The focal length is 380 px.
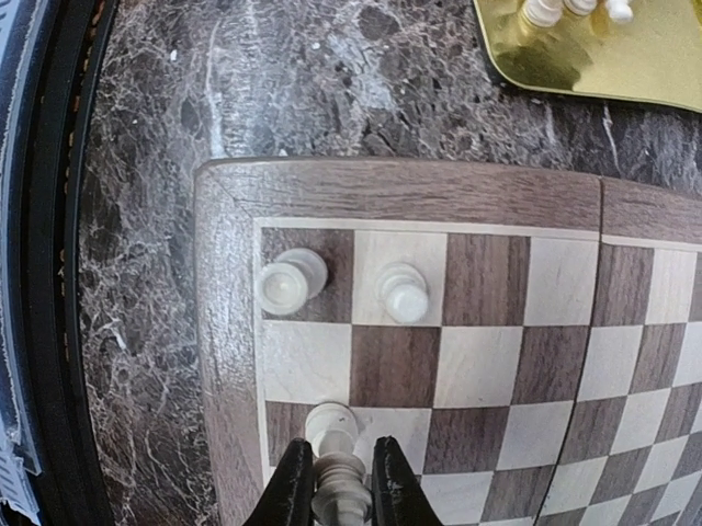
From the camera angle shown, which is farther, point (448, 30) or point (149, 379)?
point (149, 379)

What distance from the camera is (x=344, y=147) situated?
0.139m

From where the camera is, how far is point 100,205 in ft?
0.483

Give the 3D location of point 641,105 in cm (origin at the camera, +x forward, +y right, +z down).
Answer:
(12.7, 14.1, -7.4)

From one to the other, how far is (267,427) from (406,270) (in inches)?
3.01

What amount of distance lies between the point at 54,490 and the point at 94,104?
0.813ft

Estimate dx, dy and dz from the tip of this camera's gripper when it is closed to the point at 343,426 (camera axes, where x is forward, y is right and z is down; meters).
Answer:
(0.022, 0.001, 0.002)

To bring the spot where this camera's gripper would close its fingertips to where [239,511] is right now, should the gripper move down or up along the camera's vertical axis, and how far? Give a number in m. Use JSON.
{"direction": "down", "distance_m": 0.056}

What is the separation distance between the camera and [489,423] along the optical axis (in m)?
0.123

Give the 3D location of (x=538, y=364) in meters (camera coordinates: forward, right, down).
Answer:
(0.119, 0.071, 0.036)

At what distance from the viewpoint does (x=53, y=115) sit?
0.143m

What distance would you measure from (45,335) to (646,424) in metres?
0.302

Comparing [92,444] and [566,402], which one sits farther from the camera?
[92,444]

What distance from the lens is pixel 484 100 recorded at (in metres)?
0.133

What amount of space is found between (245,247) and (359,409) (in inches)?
2.68

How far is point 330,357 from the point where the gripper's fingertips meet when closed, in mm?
36

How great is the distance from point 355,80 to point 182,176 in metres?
0.080

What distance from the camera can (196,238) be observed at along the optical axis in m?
0.121

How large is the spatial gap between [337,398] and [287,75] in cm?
12.4

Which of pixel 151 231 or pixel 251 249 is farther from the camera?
pixel 151 231

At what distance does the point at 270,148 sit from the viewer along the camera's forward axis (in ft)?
0.460

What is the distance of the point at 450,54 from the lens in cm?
13.1

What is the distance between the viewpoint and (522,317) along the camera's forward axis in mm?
117

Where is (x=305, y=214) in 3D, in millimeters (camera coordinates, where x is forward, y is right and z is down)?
(118, -11, -16)

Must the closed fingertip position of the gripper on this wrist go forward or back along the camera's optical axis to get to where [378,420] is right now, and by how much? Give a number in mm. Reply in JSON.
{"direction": "forward", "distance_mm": 32}
